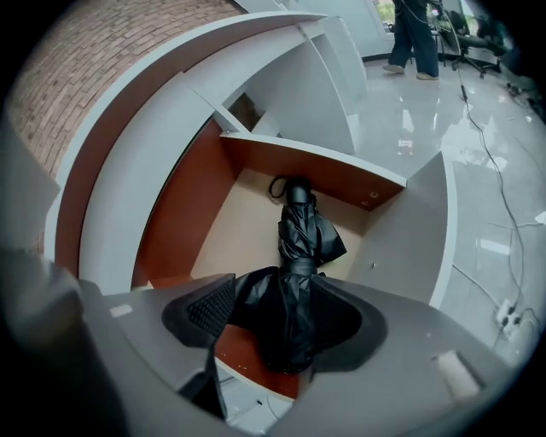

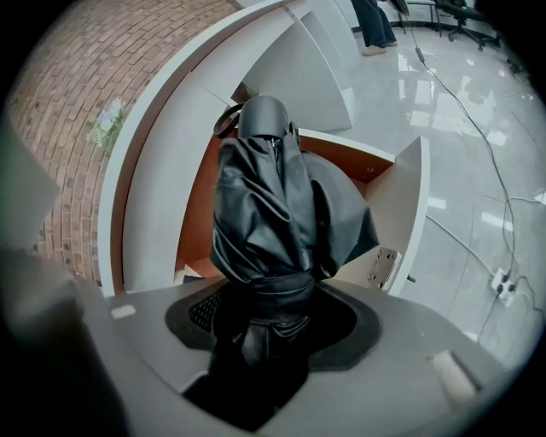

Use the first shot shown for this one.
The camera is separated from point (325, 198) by 22.1 centimeters.
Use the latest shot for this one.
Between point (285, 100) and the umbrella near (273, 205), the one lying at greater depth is point (285, 100).
